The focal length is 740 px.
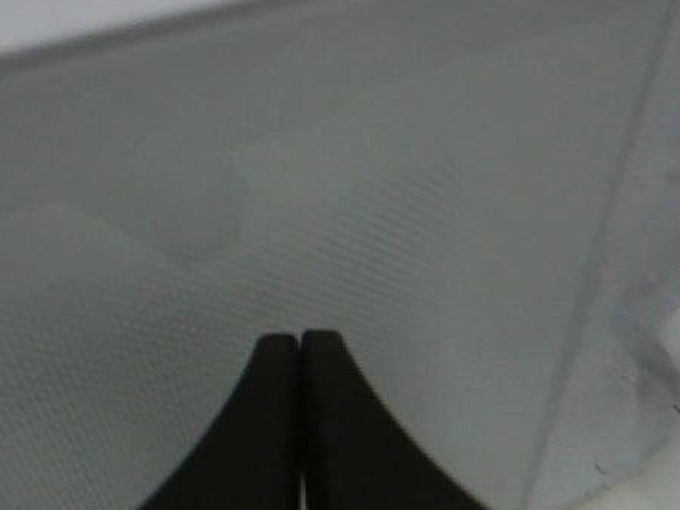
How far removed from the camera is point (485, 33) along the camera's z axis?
5.52 inches

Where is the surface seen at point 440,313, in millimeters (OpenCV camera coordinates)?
(24, 14, 180)

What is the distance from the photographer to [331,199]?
0.144 m

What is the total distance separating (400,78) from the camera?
0.449ft

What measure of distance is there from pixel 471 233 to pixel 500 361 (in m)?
0.052

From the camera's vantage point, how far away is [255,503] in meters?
0.074

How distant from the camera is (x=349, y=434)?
0.289 ft

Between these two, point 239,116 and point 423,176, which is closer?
point 239,116

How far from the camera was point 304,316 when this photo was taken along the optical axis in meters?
0.157

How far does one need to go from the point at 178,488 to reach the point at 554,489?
0.760 feet

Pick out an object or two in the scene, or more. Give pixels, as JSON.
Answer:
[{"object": "meshed door", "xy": [124, 286]}]

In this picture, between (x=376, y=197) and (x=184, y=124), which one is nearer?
(x=184, y=124)

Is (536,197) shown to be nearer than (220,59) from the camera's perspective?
No

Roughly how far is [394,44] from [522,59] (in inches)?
1.20

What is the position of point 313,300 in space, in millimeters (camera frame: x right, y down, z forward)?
(-6, 9, 156)

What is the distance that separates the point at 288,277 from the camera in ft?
0.489

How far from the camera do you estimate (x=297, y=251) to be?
147mm
